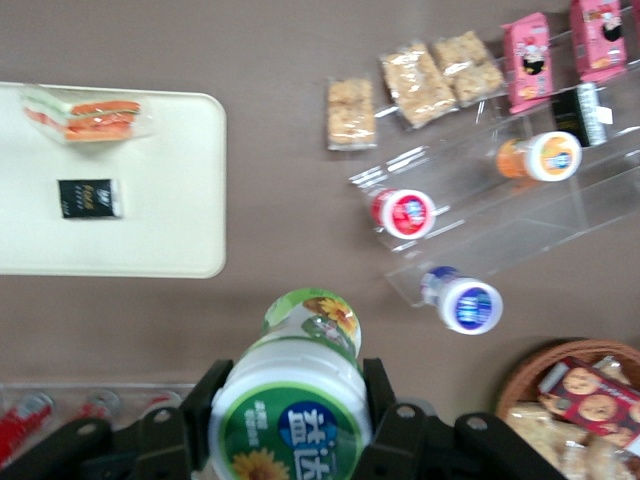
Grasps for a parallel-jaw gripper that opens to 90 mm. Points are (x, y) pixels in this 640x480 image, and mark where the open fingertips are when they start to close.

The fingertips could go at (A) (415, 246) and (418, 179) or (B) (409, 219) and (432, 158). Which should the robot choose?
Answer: A

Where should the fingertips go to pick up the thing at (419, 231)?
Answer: [[391, 242], [411, 182]]

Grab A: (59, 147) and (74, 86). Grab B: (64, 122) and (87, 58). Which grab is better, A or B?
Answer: A

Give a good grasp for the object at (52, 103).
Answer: [[56, 141], [69, 90]]

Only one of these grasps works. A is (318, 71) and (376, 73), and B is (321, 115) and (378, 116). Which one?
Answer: B

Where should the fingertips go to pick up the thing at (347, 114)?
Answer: [[320, 118], [379, 113]]

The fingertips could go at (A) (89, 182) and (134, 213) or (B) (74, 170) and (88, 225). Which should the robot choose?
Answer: B

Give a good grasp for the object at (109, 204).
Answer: [[92, 172], [97, 223]]

